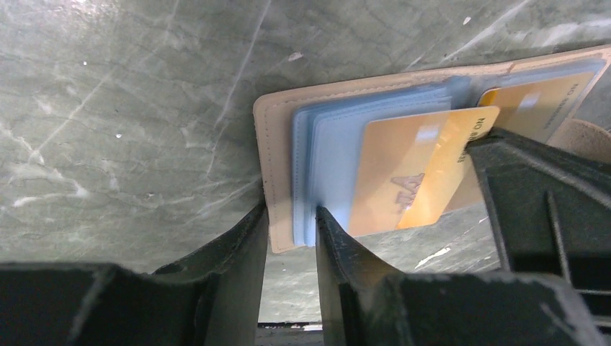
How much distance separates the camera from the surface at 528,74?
13.0 cm, roughly.

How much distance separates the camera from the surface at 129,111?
9.9 cm, roughly.

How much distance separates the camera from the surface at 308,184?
13.5 cm, roughly.

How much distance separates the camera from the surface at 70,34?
7.9 cm, roughly.

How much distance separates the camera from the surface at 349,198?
14.7 cm, roughly.

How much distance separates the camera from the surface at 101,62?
8.6 cm, roughly.

